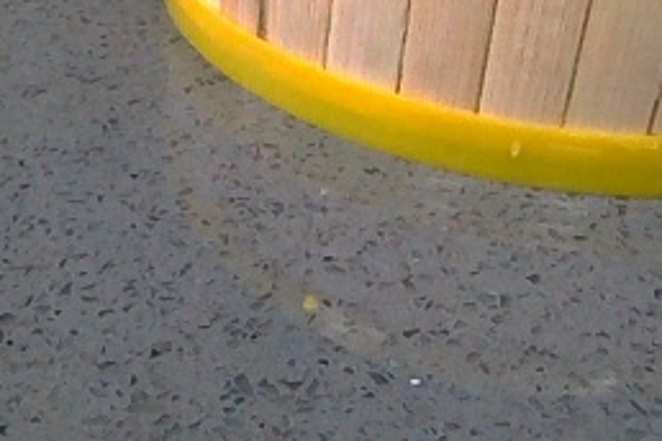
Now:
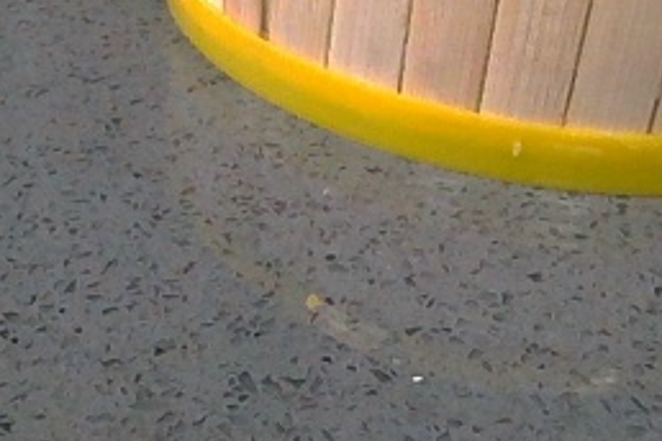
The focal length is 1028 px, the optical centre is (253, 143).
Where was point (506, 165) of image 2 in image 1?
[505, 166]
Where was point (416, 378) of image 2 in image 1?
[414, 381]
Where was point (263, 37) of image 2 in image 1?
[260, 36]
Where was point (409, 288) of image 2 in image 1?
[407, 290]
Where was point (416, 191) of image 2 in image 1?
[415, 191]
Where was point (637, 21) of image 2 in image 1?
[637, 22]
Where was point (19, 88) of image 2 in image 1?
[16, 88]
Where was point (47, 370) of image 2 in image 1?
[42, 372]
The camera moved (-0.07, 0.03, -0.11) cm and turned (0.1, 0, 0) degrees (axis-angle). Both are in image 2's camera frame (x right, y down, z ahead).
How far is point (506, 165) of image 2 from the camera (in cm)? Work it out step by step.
Same point in image 1: (505, 166)
Lens distortion: small
Corrected for the turn = (505, 166) rotated by (-0.1, 0, 0) degrees = (505, 168)
Disparity in y = 168 - 165 = 3 px, too small to triangulate
Depth by eye ~ 21.9 cm
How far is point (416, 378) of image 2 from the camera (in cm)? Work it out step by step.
Same point in image 1: (414, 381)
Lens distortion: small
Corrected for the turn = (414, 381) rotated by (-0.1, 0, 0) degrees = (414, 383)
Disparity in y = 383 - 378 = 5 px, too small to triangulate
Depth by eye ~ 17.2 cm
